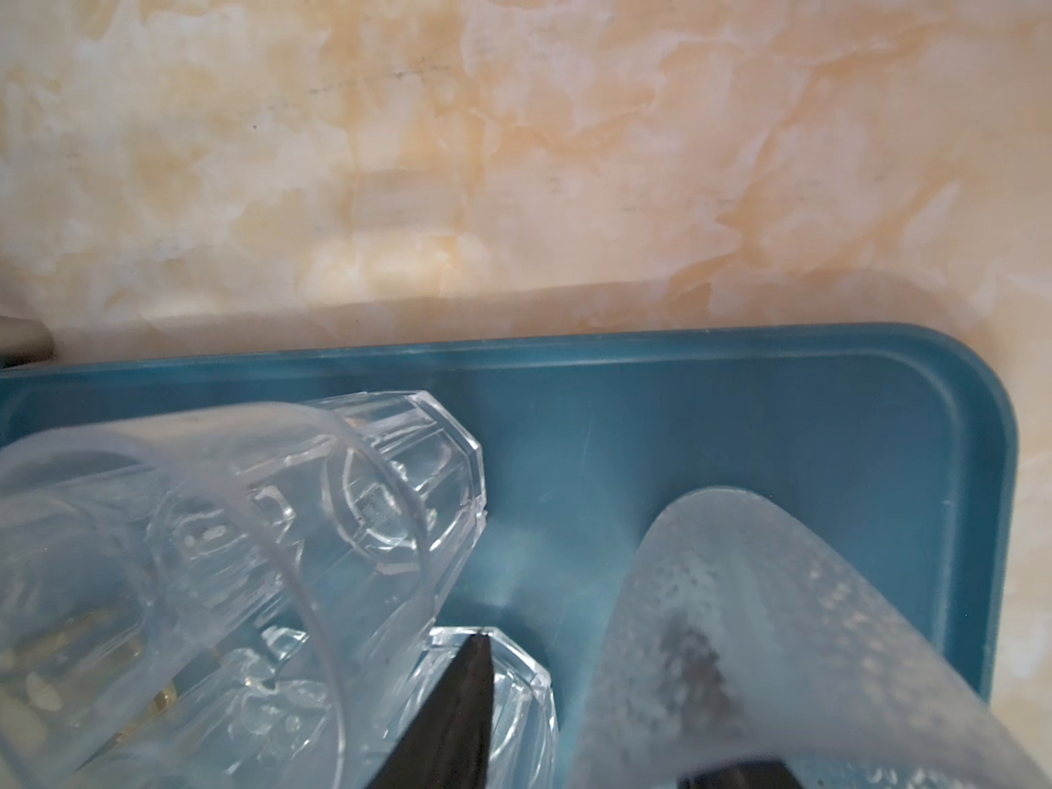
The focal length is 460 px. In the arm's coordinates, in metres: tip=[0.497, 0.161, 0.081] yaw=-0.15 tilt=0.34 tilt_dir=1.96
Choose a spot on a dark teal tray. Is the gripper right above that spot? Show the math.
Dark teal tray: pixel (860, 421)
Spot straight below the gripper: (617, 526)
Error right in the picture ≈ 0.070 m
Error up in the picture ≈ 0.037 m
Picture right, in the arm's axes = (cos(yaw), sin(yaw)) = (cos(-0.15), sin(-0.15)) = (0.989, -0.149)
Picture up, in the arm's axes = (-sin(yaw), cos(yaw)) = (0.149, 0.989)
Move = error right × picture right + error up × picture up = 0.070 × (0.989, -0.149) + 0.037 × (0.149, 0.989) = (0.075, 0.026) m
New position = tip + move = (0.497, 0.161) + (0.075, 0.026) = (0.572, 0.187) m
Length of the move = √(0.075² + 0.026²) = 0.079 m
Lined up (within 0.02 m)? 0.079 ≥ 0.02, so no
